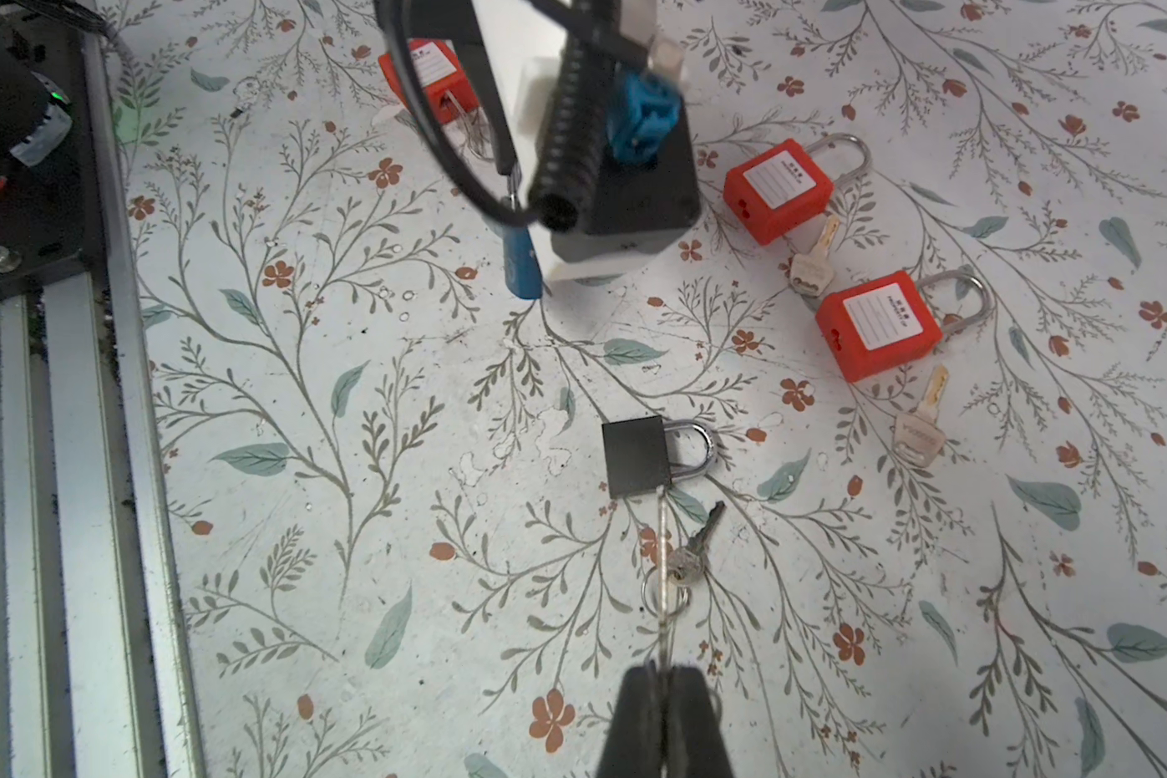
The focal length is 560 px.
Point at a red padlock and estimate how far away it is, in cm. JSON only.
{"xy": [780, 190], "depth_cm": 29.8}
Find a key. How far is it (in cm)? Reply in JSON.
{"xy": [808, 266], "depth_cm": 30.1}
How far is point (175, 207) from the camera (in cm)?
30.7
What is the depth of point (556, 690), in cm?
22.3
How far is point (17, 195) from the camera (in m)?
0.292
